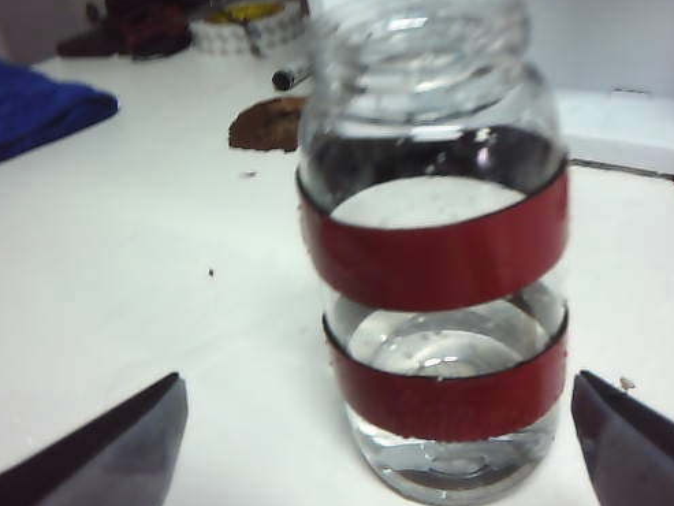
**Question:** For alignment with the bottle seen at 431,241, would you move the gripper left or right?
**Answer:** That's right.

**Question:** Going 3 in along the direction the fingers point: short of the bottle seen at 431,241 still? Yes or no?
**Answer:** No.

